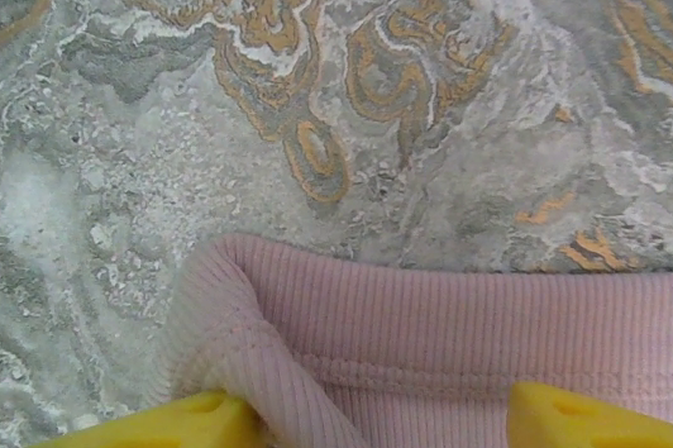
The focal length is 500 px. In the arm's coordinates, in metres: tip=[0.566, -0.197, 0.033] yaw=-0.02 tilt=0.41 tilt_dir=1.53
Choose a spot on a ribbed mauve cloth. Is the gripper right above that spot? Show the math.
Ribbed mauve cloth: pixel (377, 371)
Going straight down, the gripper lands at: (386, 400)
Offset right in the image ≈ -0.002 m
Offset up in the image ≈ 0.007 m
Image right, in the arm's axes = (cos(yaw), sin(yaw)) = (cos(-0.02), sin(-0.02)) = (1.000, -0.020)
Image up, in the arm's axes = (-sin(yaw), cos(yaw)) = (0.020, 1.000)
Move = offset right × image right + offset up × image up = -0.002 × (1.000, -0.020) + 0.007 × (0.020, 1.000) = (-0.002, 0.007) m
New position = tip + move = (0.566, -0.197) + (-0.002, 0.007) = (0.564, -0.190) m
Length of the move = √((-0.002)² + 0.007²) = 0.007 m
Lined up (within 0.02 m)? 0.007 < 0.02, so yes
